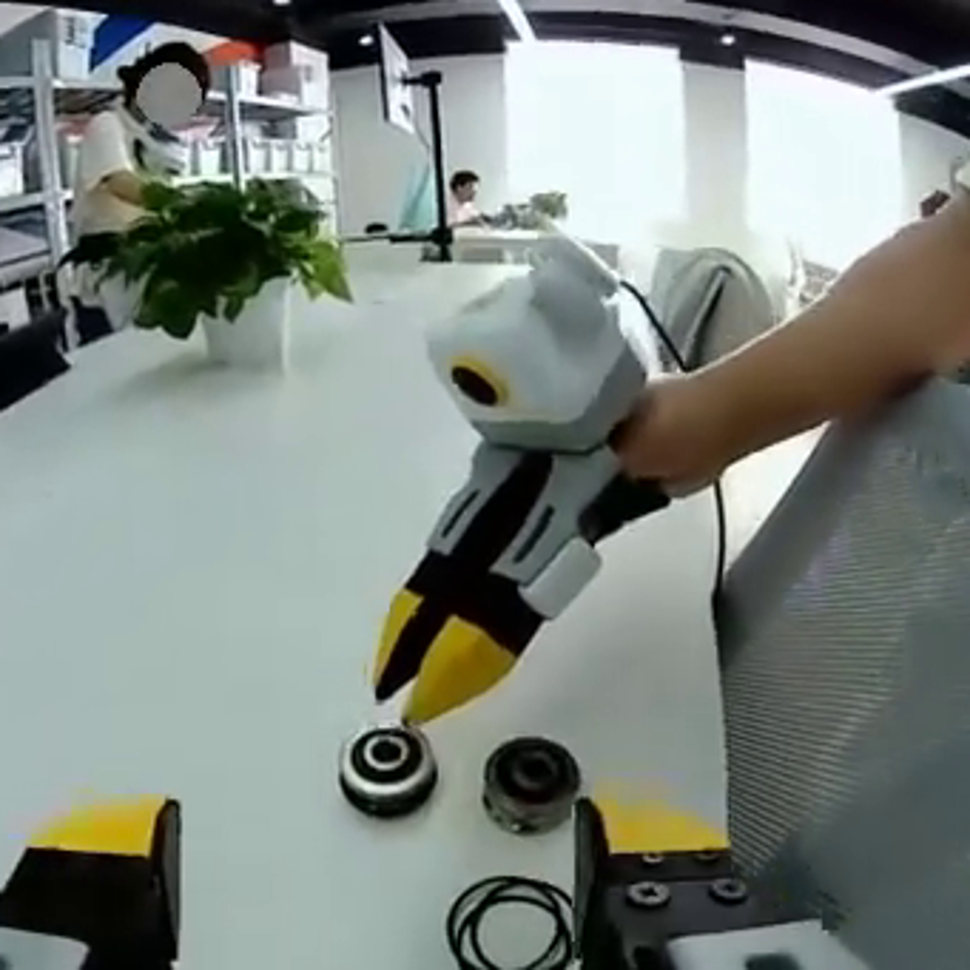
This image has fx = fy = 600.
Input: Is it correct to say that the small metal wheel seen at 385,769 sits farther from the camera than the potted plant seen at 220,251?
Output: no
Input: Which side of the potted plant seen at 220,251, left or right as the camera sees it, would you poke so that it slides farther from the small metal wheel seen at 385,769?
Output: right
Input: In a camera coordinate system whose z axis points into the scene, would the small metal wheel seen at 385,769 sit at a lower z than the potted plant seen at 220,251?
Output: yes
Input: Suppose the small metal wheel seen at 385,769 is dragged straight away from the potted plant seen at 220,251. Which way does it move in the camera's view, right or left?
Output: right
